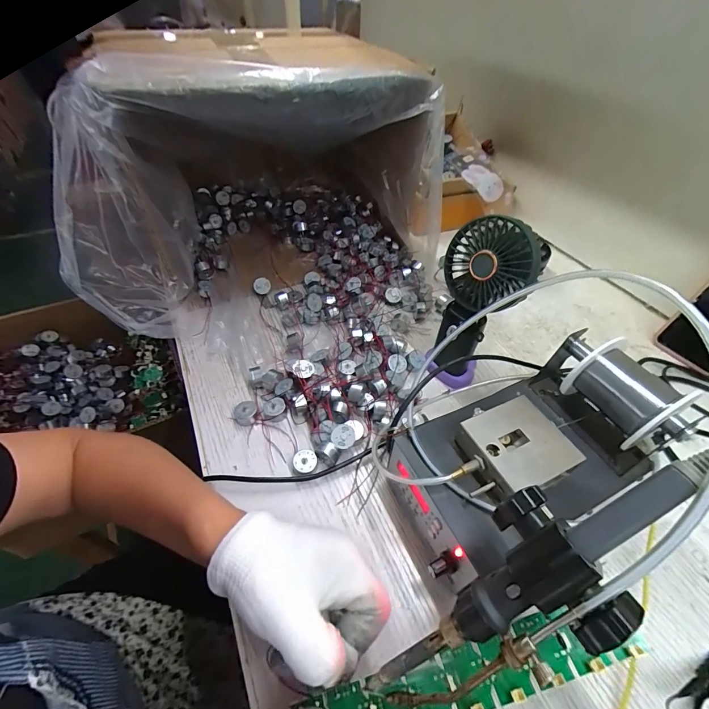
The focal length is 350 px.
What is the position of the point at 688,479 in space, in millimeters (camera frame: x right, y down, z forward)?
(135, 51, 143)

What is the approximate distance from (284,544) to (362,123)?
0.433m

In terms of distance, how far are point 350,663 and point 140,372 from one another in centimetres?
49.2

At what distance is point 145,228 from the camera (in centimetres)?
38.2

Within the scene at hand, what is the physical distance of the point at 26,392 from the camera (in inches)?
20.95

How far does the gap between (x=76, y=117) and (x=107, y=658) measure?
0.462m

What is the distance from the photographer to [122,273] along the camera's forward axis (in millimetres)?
396

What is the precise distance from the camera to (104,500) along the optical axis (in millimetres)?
286

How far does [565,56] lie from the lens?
60.1cm

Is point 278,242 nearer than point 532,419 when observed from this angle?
No

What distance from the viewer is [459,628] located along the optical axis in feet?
0.562

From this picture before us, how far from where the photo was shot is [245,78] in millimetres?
324

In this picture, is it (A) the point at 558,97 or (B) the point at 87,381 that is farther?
(A) the point at 558,97

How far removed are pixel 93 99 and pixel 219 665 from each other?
590 millimetres

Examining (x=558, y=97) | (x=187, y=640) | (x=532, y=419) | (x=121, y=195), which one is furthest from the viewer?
(x=558, y=97)

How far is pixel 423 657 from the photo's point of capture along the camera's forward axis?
177 millimetres

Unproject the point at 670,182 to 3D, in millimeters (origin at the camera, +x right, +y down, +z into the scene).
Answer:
(456, -248, 512)

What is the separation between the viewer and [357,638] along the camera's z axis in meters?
0.206

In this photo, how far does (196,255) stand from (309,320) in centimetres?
19.6

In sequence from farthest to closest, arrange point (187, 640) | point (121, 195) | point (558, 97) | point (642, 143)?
point (558, 97), point (642, 143), point (187, 640), point (121, 195)

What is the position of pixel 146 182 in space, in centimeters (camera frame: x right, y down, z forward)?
(-20.8, -17.2, 35.4)

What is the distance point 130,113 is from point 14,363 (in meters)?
0.479

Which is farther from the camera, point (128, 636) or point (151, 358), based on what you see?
point (151, 358)
